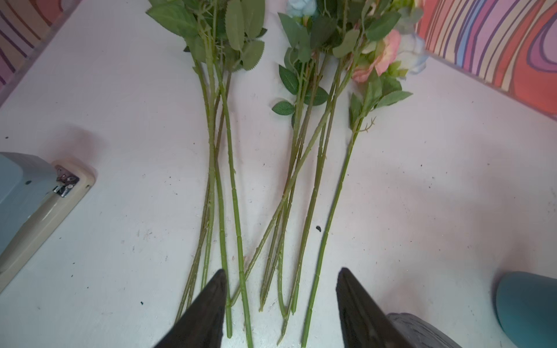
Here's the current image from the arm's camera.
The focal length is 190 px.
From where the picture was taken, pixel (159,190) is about 22.5 centimeters away.
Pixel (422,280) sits 26.7 centimeters from the camera.
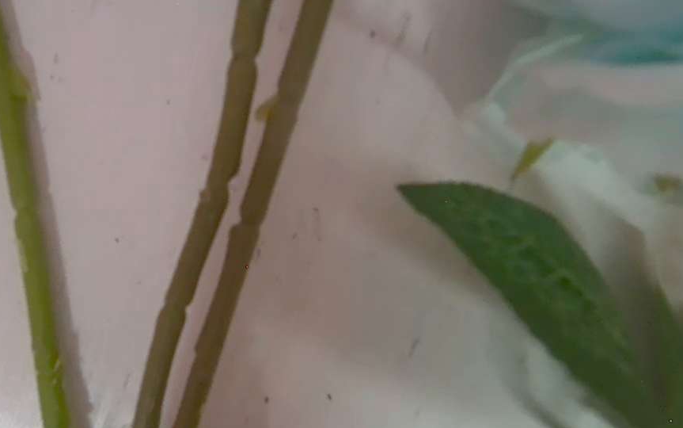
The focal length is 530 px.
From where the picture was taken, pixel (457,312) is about 10.5 centimeters away.
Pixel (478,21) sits 10.1 centimeters from the camera.
